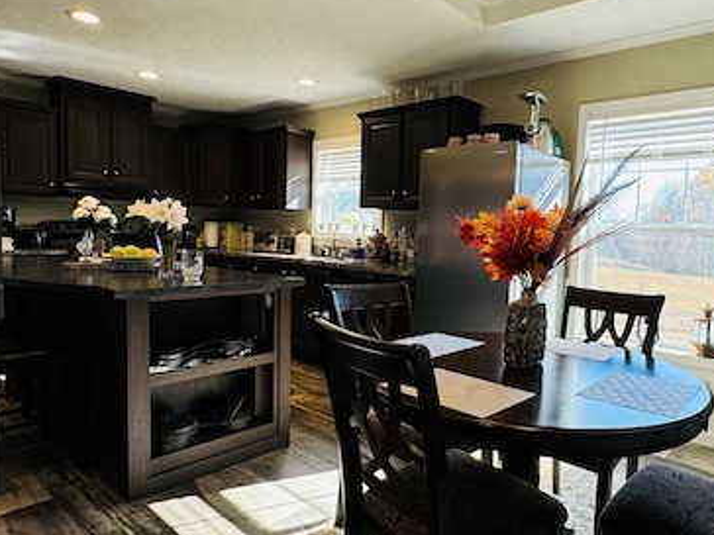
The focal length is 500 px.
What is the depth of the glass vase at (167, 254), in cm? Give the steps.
Opposite edges: (166, 236), (167, 279)
True size: about 24.5 cm
Size in pixels = sqrt((167 - 166)^2 + (279 - 236)^2) = 43 px
Distance = focal length * true size / size in pixels = 500 * 24.5 / 43 = 284.9 cm
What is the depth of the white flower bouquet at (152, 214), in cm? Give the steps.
Opposite edges: (128, 205), (183, 232)
True size: about 33.5 cm
Size in pixels = sqrt((183 - 128)^2 + (232 - 205)^2) = 61 px
Distance = focal length * true size / size in pixels = 500 * 33.5 / 61 = 274.6 cm
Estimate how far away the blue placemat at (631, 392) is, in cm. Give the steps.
Opposite edges: (590, 384), (686, 408)
True size: about 28.6 cm
Size in pixels = sqrt((686 - 590)^2 + (408 - 384)^2) = 99 px
Distance = focal length * true size / size in pixels = 500 * 28.6 / 99 = 144.4 cm
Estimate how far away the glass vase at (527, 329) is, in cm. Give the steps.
Opposite edges: (528, 288), (523, 370)
True size: about 27.5 cm
Size in pixels = sqrt((528 - 523)^2 + (370 - 288)^2) = 82 px
Distance = focal length * true size / size in pixels = 500 * 27.5 / 82 = 167.7 cm
